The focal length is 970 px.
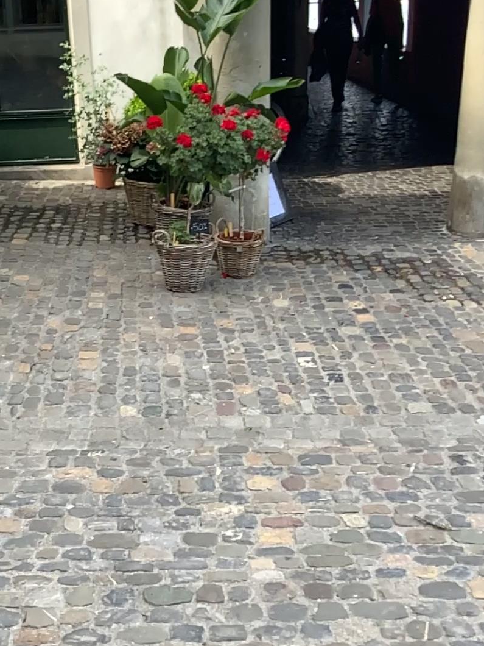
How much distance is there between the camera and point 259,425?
12.6ft

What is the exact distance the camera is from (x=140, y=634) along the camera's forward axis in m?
2.50

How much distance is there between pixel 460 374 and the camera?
14.5 ft

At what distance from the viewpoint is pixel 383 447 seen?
3663mm

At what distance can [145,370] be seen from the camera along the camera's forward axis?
4388mm

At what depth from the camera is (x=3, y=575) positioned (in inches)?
108

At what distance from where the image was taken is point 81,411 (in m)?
3.92

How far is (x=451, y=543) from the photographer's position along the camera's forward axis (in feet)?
9.83

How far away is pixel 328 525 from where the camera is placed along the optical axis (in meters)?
3.09
